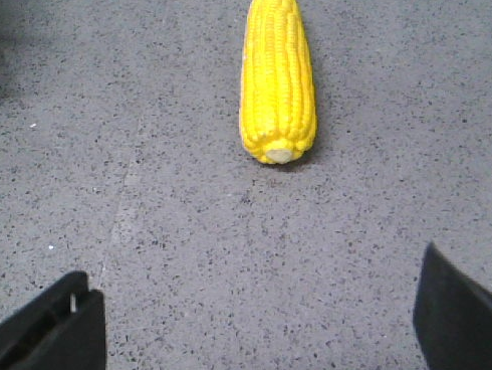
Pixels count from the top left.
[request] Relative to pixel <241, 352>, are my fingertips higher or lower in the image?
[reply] higher
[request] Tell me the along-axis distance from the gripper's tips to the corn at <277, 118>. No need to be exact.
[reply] 0.20 m
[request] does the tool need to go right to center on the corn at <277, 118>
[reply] yes
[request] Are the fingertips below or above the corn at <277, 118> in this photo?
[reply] below
